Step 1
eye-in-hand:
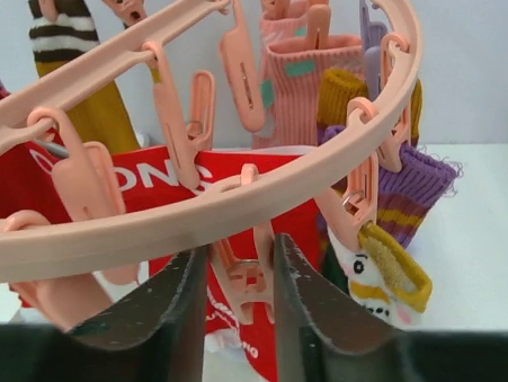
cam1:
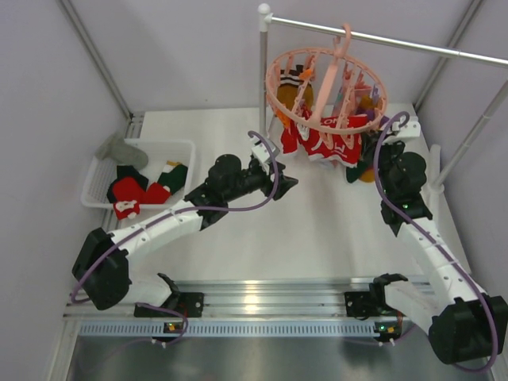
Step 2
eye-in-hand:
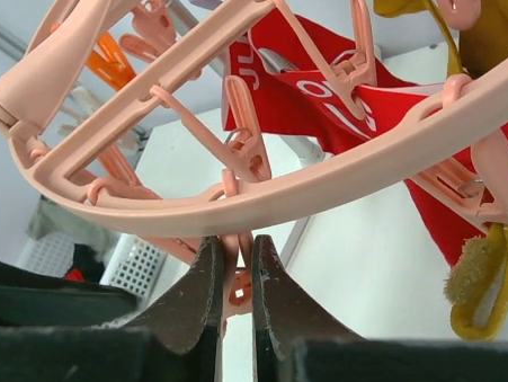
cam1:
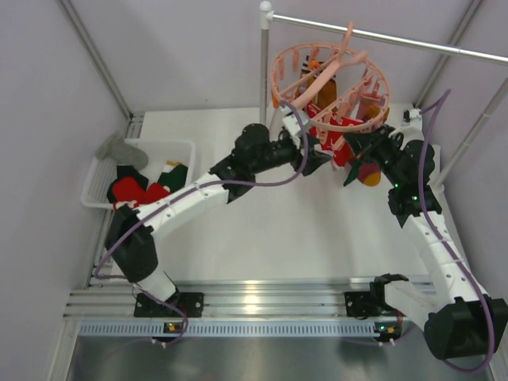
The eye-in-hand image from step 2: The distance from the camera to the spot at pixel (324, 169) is 118 mm.
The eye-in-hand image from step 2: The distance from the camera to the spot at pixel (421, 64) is 563 mm.
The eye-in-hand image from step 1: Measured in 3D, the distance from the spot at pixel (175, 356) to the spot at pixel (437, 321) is 423 mm.
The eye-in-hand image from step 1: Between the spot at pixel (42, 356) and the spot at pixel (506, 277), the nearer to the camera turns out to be the spot at pixel (42, 356).
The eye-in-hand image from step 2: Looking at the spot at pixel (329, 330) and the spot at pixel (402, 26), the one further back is the spot at pixel (402, 26).
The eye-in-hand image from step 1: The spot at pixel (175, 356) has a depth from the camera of 72 mm.
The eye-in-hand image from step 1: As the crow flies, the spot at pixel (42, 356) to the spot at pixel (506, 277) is 515 mm.
